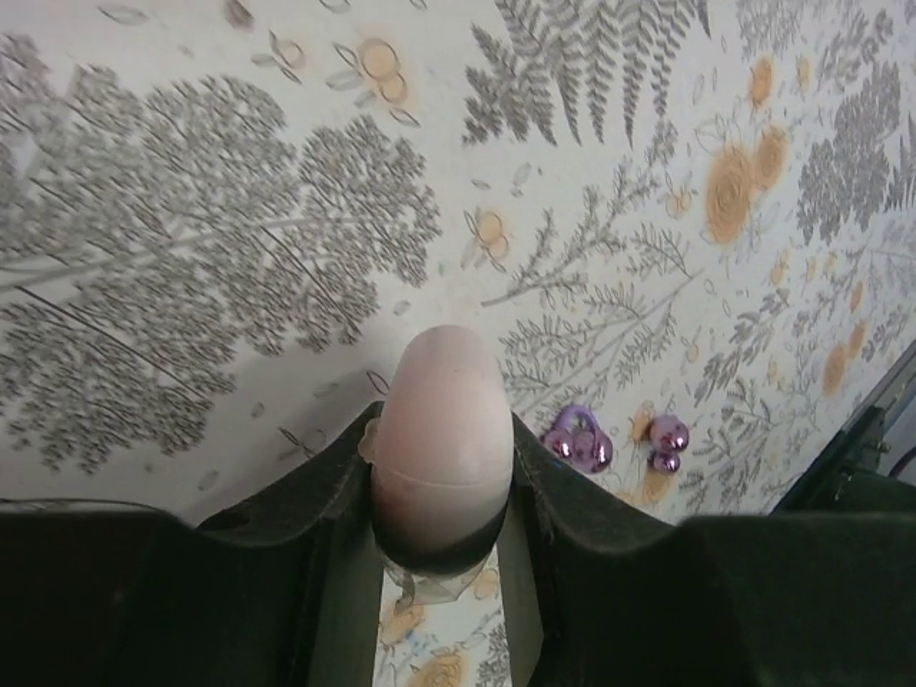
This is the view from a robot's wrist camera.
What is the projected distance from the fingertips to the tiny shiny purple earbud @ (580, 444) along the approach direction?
3.1 cm
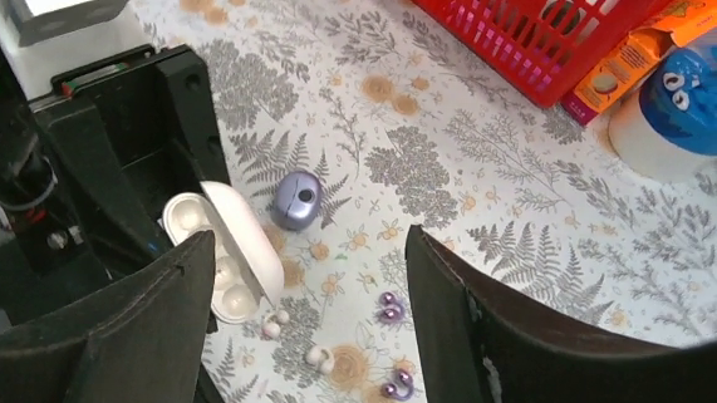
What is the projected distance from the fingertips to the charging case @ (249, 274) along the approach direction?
3.0 cm
